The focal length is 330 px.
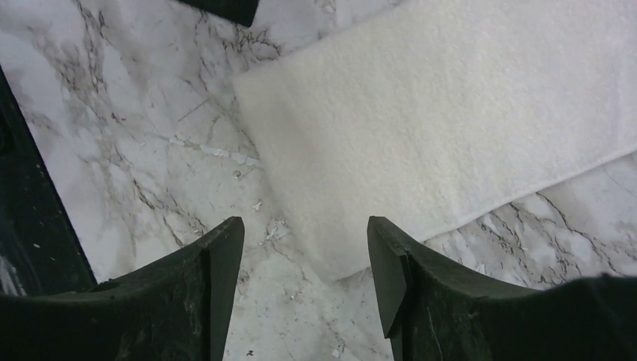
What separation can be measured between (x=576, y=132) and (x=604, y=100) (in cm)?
3.1

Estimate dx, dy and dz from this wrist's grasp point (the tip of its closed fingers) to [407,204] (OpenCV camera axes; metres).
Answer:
(0.068, -0.003, 0.081)

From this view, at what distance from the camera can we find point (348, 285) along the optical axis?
0.245 metres

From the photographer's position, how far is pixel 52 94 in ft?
0.920

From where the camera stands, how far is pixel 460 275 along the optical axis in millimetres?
80

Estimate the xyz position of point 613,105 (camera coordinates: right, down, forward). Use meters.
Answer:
(0.212, -0.056, 0.233)

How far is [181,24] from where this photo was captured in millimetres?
272

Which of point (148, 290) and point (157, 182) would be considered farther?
point (157, 182)

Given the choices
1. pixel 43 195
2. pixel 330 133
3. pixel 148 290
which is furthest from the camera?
pixel 43 195

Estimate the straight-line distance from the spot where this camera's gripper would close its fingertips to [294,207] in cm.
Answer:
10.4

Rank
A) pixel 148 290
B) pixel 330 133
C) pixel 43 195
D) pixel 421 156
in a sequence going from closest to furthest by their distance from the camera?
pixel 148 290, pixel 421 156, pixel 330 133, pixel 43 195

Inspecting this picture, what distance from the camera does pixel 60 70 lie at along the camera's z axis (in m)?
0.281

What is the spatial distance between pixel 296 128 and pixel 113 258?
184 mm

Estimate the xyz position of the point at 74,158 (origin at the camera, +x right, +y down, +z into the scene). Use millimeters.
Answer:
(-210, -21, 275)

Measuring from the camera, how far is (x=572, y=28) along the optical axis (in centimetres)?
24.0

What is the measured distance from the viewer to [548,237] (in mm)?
233

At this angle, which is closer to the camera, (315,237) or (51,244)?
(315,237)

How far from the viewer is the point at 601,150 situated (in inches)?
9.11

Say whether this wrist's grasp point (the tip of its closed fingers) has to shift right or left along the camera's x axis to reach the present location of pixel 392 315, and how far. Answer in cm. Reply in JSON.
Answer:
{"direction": "right", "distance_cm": 3.0}

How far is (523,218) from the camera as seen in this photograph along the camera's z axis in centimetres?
23.6

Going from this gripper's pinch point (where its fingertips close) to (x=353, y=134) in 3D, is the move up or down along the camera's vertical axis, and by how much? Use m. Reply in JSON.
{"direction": "up", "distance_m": 0.055}

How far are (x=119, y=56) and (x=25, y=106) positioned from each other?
9.6cm

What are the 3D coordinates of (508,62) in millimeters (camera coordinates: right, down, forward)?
(140, -90, 241)

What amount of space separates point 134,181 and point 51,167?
0.257 ft

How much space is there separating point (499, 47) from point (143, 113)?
287 mm

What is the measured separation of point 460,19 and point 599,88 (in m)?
0.112

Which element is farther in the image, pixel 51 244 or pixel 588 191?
pixel 51 244
